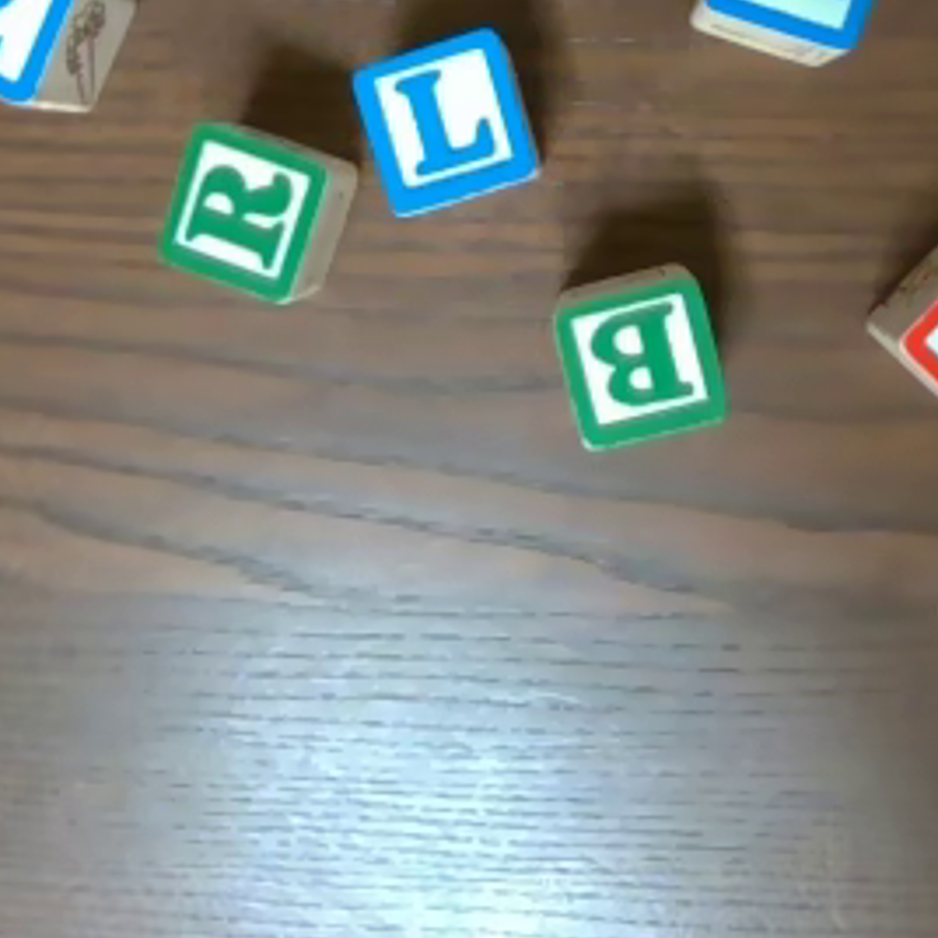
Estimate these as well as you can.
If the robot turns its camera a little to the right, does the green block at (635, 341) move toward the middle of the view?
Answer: Yes.
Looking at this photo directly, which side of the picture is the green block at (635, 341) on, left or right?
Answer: Right.
